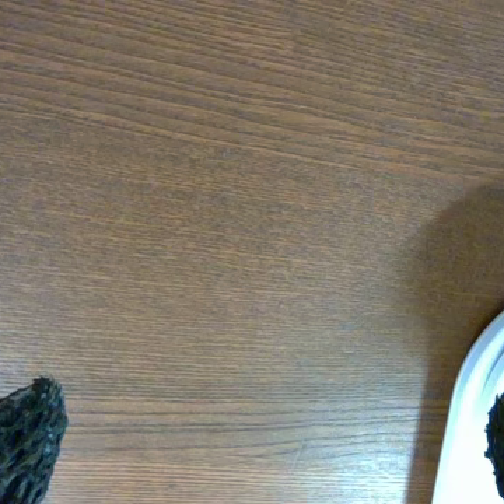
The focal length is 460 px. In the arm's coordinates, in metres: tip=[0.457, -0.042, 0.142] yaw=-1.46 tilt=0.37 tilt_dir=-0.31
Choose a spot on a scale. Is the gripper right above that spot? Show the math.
Scale: pixel (494, 378)
Going straight down, the gripper lands at: (238, 282)
Gap right in the picture: about 0.134 m
Gap up in the picture: about -0.048 m
Picture right, in the arm's axes = (cos(yaw), sin(yaw)) = (cos(-1.46), sin(-1.46)) = (0.111, -0.994)
Picture up, in the arm's axes = (-sin(yaw), cos(yaw)) = (0.994, 0.111)
Move = gap right * picture right + gap up * picture up = 0.134 * (0.111, -0.994) + (-0.048) * (0.994, 0.111) = (-0.033, -0.139) m
Target = tip + move = (0.457, -0.042) + (-0.033, -0.139) = (0.424, -0.181) m
Distance to move = sqrt((-0.033)^2 + (-0.139)^2) = 0.143 m
Lined up (within 0.02 m)? 0.143 >= 0.02, so no
